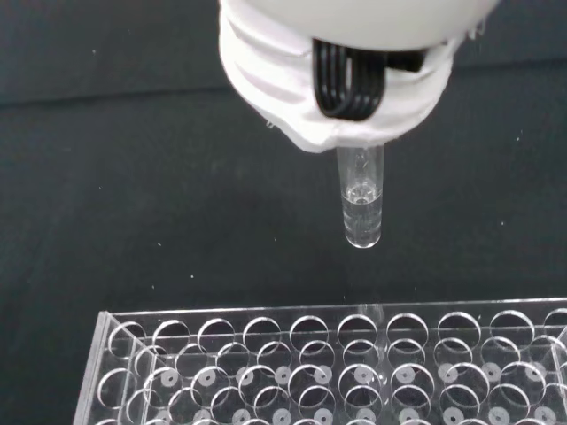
> From the camera's point of view, is point x=141, y=105 or point x=499, y=311 farther away?
Point x=141, y=105.
> From where this photo was taken, how far away is point x=492, y=188 in cm? Roughly is fine. Don't use digits.
Thirty-eight centimetres.
> In three-dimensional space, how far apart are point x=462, y=226 and point x=530, y=116 in cm? Roughly is fine. Don't use digits.
Eleven centimetres.
> From the camera, how far is point x=165, y=42 in cm? Roughly is fine. Don't use digits.
Fifty-one centimetres.
> Checking: how far is point x=530, y=116 from my camera right now in cm? Roughly is fine. Don't use digits.
Forty-one centimetres.
> how far apart point x=548, y=96 and point x=165, y=42
[cm] Roughly is fine. Don't use digits.
Thirty-three centimetres.
